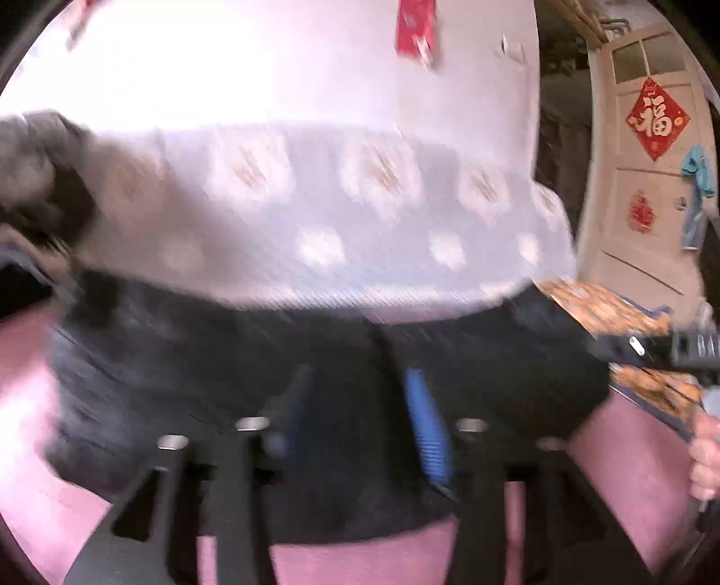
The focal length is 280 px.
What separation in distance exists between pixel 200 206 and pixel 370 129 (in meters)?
0.413

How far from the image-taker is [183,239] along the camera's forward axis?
18.91 inches

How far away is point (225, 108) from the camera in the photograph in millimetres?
493

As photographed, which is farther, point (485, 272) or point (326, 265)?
point (485, 272)

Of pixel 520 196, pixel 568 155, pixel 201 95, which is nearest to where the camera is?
pixel 201 95

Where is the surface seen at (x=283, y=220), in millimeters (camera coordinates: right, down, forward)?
(-152, -162, 537)

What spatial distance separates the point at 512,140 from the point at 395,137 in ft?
1.559

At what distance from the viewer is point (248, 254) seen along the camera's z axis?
0.518 meters

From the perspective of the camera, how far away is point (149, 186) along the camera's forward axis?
441mm

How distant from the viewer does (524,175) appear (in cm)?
70.1

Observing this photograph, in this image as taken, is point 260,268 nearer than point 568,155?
Yes

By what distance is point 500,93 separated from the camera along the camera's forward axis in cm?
62.8

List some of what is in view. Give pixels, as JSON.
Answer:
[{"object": "door", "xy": [648, 157]}, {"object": "pink bed sheet", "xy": [27, 450]}, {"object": "black puffer jacket", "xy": [189, 360]}]

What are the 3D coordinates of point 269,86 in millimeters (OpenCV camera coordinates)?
(-217, -523, 503)

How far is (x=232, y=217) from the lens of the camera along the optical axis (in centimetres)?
51.0

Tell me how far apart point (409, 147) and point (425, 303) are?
368 millimetres

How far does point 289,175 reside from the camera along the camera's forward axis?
20.78 inches

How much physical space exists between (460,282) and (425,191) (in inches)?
9.17
